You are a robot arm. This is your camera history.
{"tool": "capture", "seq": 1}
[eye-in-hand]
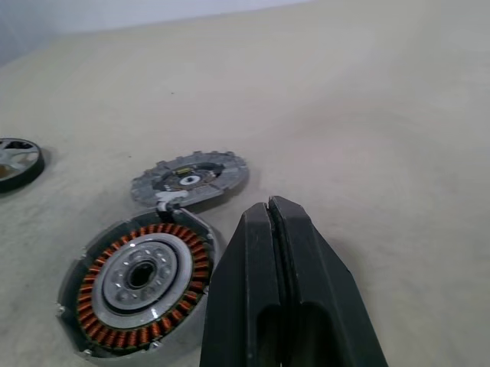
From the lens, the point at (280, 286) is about 0.06m away.
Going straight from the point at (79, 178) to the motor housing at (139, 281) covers 0.17m.
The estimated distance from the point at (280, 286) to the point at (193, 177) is 0.18m.
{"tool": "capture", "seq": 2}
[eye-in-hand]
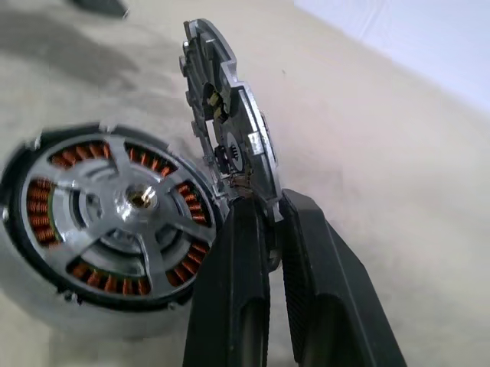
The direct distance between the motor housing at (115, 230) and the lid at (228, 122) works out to 0.06m.
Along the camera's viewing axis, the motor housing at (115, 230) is 0.12m out.
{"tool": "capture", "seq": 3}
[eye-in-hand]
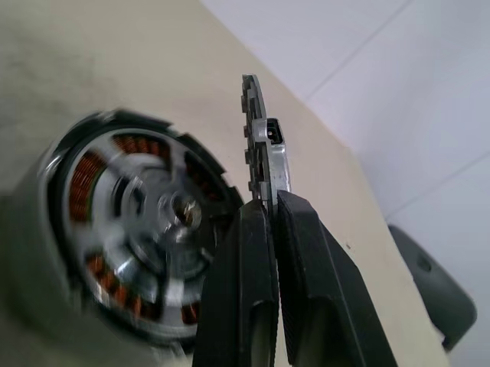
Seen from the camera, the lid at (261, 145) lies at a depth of 0.10m.
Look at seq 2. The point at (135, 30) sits 0.28m from the camera.
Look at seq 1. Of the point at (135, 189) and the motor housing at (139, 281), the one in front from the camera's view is the motor housing at (139, 281).
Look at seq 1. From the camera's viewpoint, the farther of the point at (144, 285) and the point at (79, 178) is the point at (79, 178).
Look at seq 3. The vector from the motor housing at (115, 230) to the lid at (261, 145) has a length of 0.06m.
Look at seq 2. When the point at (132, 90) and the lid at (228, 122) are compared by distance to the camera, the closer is the lid at (228, 122).
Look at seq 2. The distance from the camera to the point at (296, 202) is 0.08m.
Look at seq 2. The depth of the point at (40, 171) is 0.12m.
